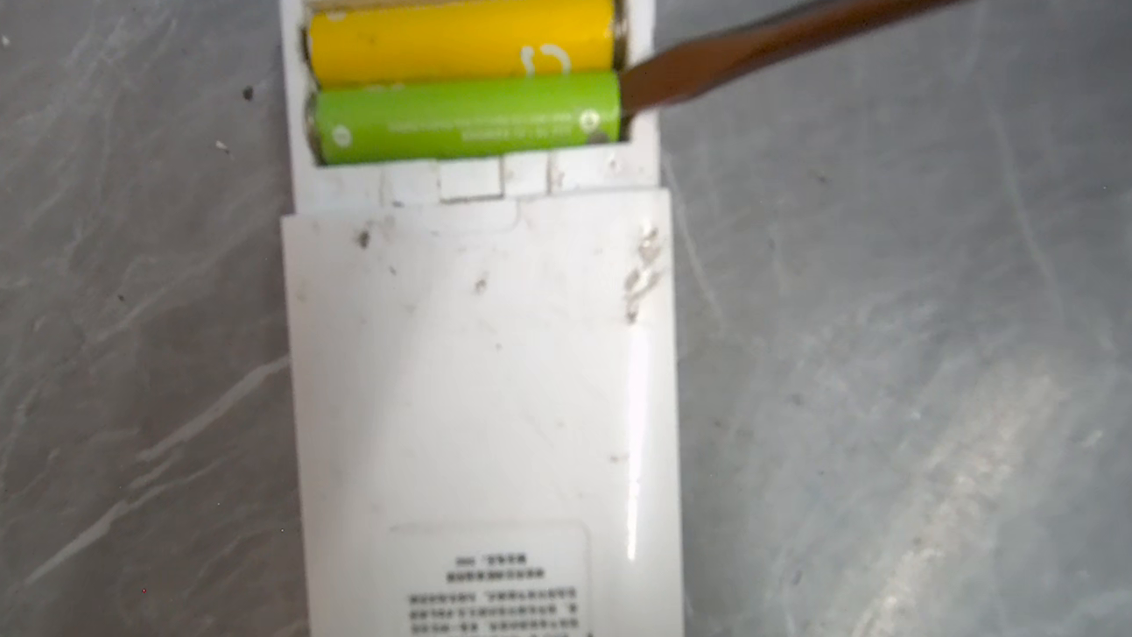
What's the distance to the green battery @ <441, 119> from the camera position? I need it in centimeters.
about 8.1 cm
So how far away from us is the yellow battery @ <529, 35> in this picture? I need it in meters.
about 0.082 m
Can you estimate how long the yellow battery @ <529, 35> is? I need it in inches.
about 1.7 in
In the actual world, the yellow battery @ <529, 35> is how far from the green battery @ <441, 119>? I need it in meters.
about 0.017 m
